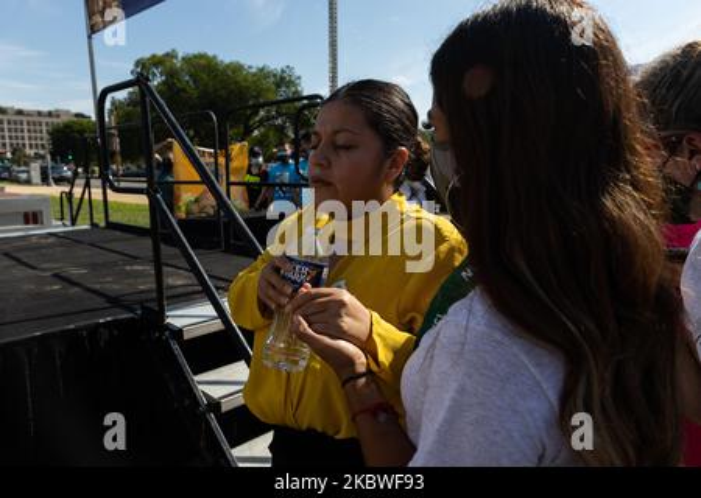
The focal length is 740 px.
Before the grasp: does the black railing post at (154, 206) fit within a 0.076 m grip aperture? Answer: Yes
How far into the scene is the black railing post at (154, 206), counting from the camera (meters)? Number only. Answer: 2.51
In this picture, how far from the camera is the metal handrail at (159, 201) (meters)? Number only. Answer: 2.50
